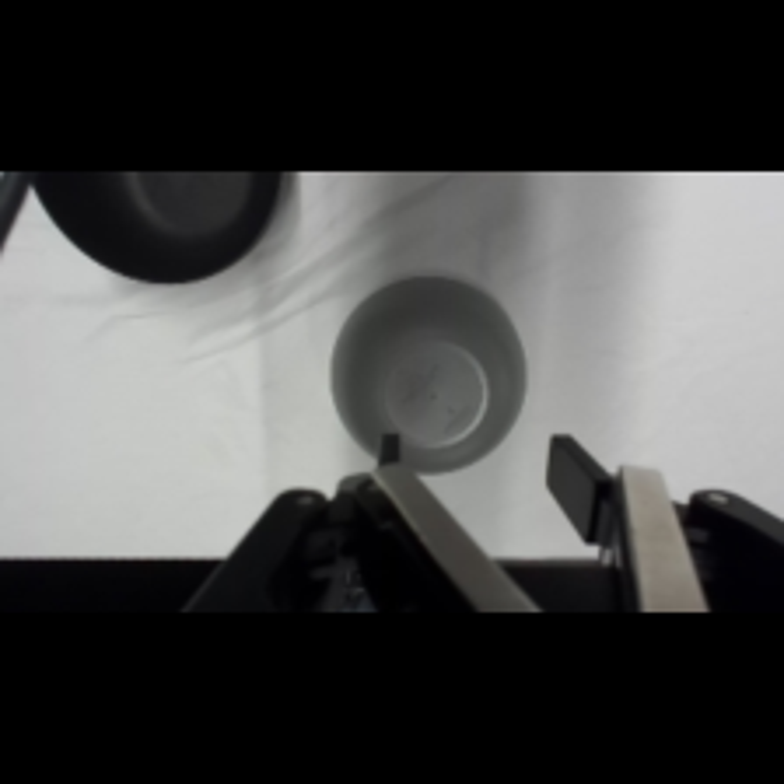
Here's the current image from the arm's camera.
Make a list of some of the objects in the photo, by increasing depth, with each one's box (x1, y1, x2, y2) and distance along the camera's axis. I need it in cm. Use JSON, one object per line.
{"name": "gray bowl", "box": [332, 276, 525, 472], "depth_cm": 33.6}
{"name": "black pan", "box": [35, 172, 280, 284], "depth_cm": 34.3}

